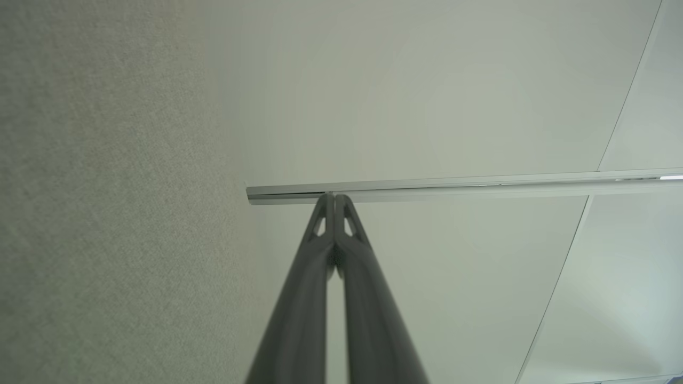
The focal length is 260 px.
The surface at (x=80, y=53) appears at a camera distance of 15 centimeters.
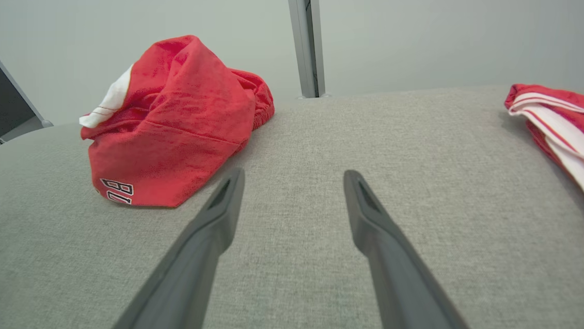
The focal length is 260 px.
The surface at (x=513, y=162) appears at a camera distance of 20 centimeters.
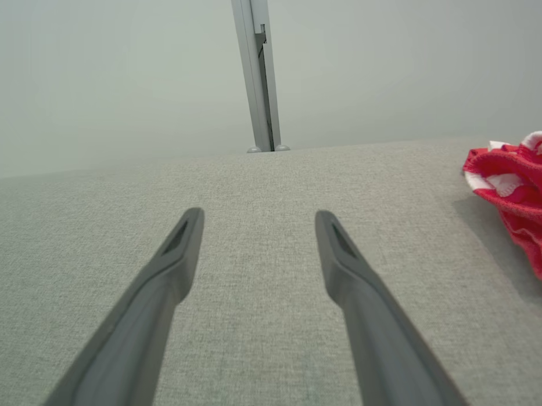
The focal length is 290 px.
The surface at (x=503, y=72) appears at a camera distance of 55 centimeters.
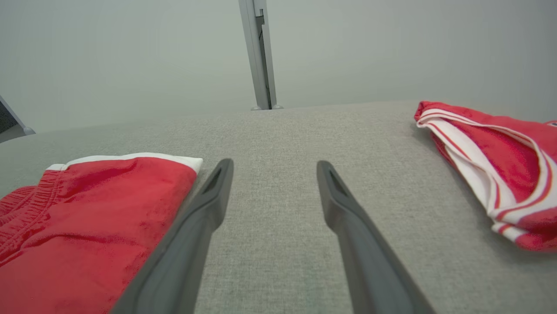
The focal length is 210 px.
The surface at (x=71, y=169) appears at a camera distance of 19 centimeters.
